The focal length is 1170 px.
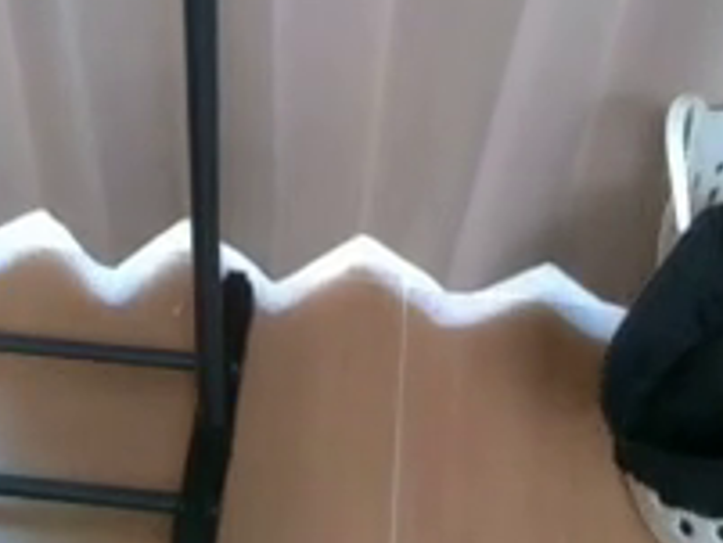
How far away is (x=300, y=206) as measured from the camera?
1.184m

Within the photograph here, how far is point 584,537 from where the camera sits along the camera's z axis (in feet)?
3.603

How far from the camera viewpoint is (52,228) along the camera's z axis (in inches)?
50.51

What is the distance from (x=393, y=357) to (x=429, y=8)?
1.214 feet

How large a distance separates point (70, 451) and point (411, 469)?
326 millimetres

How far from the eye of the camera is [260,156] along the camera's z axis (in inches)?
44.41

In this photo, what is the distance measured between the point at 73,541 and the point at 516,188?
0.532 meters

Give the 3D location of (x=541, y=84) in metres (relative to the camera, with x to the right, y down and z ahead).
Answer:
(0.160, -0.167, 1.058)

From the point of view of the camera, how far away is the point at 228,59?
3.506 ft

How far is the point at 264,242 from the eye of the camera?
1.213 meters

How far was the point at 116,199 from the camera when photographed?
1.178 m

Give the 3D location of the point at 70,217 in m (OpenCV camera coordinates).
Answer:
(-0.306, -0.057, 1.218)

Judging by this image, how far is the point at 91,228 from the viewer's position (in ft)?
3.974

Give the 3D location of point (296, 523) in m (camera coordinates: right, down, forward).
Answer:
(-0.060, 0.230, 1.078)

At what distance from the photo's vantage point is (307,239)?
48.40 inches

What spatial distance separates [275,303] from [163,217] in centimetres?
15.0

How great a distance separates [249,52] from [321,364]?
0.342 meters
